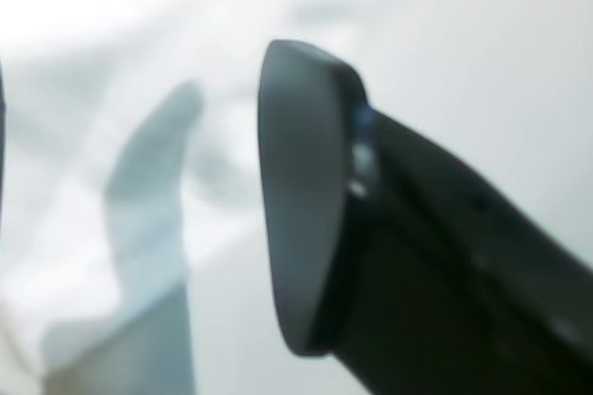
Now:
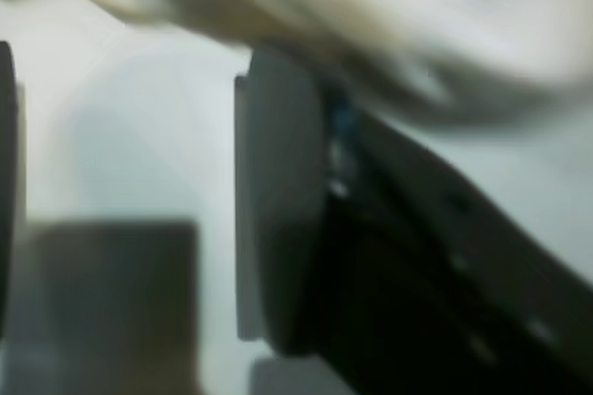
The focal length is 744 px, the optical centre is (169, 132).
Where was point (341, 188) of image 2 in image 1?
on the gripper
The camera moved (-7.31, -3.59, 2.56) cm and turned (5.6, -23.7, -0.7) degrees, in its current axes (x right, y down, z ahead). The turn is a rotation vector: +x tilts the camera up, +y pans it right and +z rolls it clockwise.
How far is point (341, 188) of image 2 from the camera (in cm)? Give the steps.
Same point in image 1: it moves with the camera, so can't triangulate
Depth ≈ 8.0 cm
